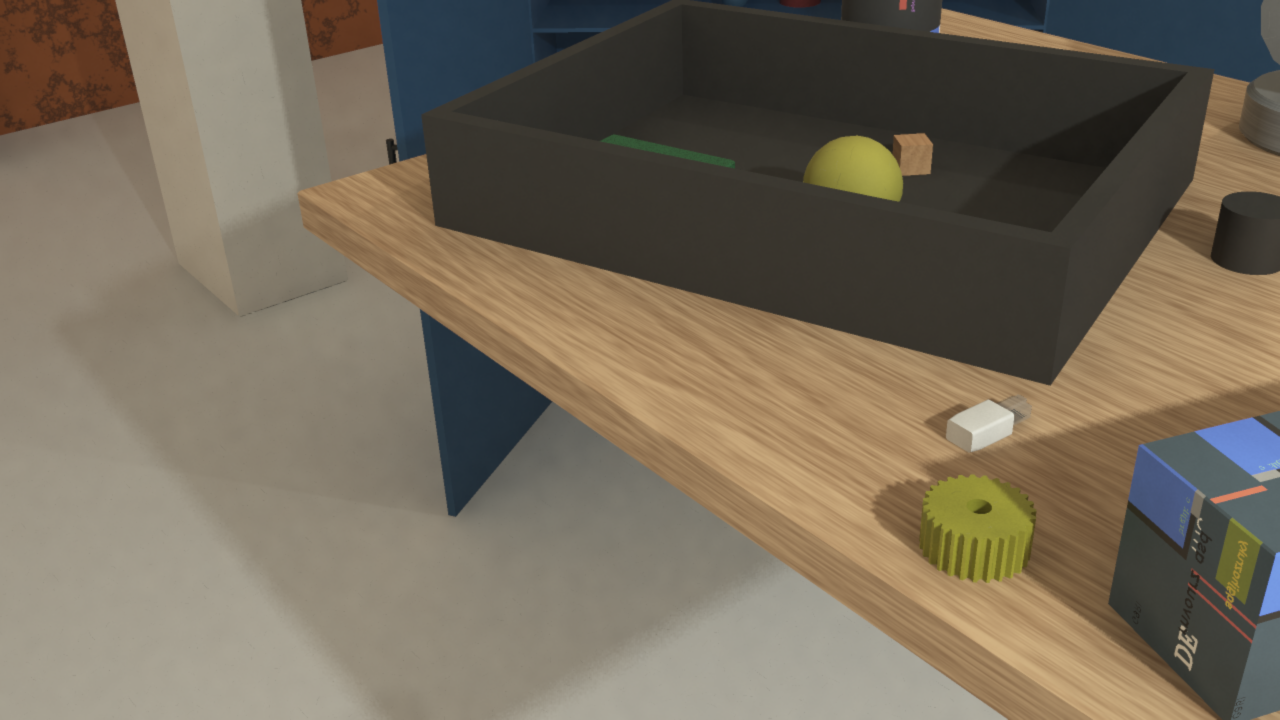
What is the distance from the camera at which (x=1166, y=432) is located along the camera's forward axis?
59.6cm

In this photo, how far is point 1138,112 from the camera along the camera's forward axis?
836 millimetres

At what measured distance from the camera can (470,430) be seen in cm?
203.9

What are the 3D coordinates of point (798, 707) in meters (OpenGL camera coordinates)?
(0.206, -0.451, -1.665)

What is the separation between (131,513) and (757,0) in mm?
1322

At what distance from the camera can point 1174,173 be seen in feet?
2.568

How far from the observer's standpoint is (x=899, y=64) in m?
0.913

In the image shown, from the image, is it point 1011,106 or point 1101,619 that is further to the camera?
point 1011,106

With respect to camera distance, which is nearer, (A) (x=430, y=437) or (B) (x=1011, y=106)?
(B) (x=1011, y=106)

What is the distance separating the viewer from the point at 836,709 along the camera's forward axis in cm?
166.0

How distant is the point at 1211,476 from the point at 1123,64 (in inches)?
18.37

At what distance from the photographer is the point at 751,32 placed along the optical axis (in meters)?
0.967

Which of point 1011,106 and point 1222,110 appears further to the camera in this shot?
point 1222,110

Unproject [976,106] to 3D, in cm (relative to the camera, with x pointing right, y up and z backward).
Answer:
(23.5, 17.7, -89.5)

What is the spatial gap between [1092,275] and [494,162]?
0.349 m

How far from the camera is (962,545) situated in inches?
19.88

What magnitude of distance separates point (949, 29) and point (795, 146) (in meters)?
0.333
